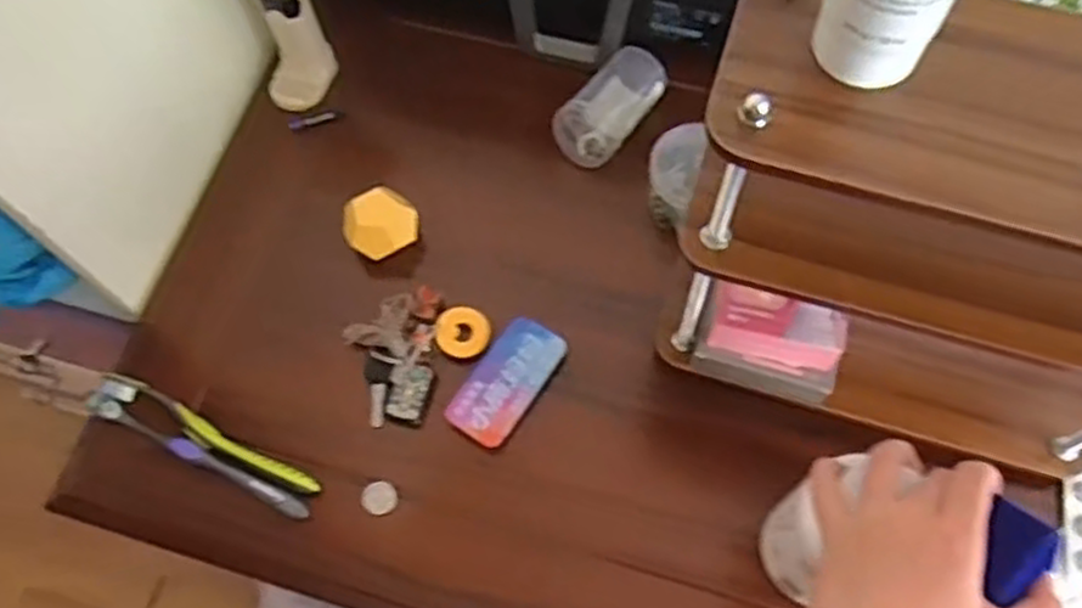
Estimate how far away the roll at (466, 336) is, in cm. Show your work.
Edges: (434, 332), (492, 332)
Physical span across the line of sight ≈ 4.2 cm
Apparent span = 492 - 434 = 58 px
Focal length ≈ 900 px
Depth = focal length · physical span / apparent span = 900 · 4.2 / 58 = 65.2 cm
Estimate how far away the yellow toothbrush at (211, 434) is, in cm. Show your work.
Edges: (103, 377), (319, 493)
Physical span across the line of sight ≈ 17.2 cm
Apparent span = √((319 - 103)² + (493 - 377)²) = 245 px
Depth = focal length · physical span / apparent span = 900 · 17.2 / 245 = 63.2 cm
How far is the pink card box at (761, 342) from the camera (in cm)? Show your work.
Edges: (700, 322), (840, 361)
Physical span across the line of sight ≈ 9.3 cm
Apparent span = √((840 - 700)² + (361 - 322)²) = 145 px
Depth = focal length · physical span / apparent span = 900 · 9.3 / 145 = 57.7 cm
